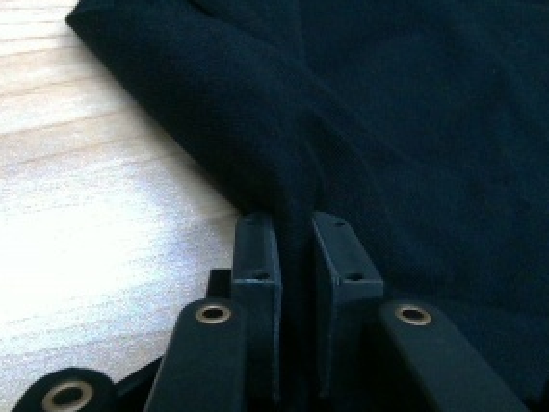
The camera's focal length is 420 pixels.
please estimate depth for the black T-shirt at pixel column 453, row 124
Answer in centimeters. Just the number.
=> 14.5
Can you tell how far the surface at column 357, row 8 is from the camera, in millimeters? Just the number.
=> 171
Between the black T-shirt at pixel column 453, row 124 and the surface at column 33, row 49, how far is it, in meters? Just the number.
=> 0.139
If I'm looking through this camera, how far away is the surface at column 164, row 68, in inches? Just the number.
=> 4.0
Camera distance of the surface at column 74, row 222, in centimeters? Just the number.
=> 10.6
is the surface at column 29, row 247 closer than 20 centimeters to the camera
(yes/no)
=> Yes
